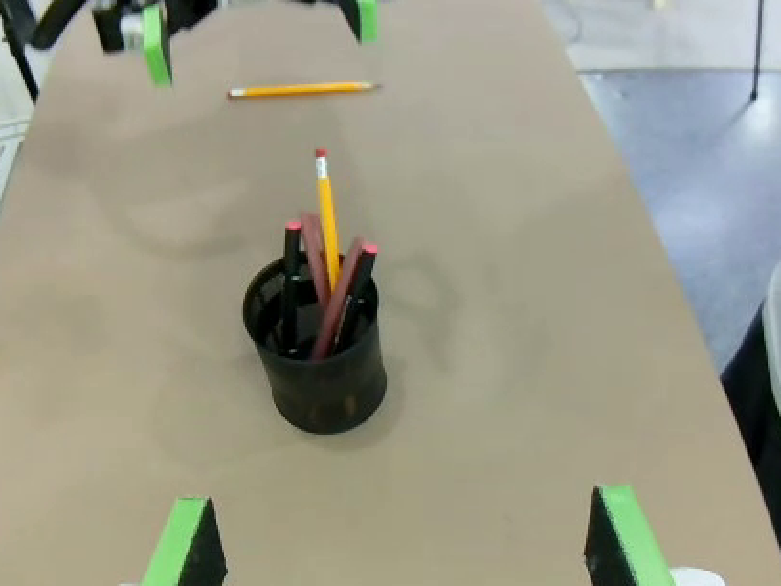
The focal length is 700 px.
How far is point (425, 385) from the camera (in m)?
0.491
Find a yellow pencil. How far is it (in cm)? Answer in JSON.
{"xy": [339, 85], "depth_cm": 67.9}
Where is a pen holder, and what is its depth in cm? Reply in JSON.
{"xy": [330, 395], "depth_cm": 43.0}
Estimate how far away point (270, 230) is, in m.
0.577
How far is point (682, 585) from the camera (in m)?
0.099
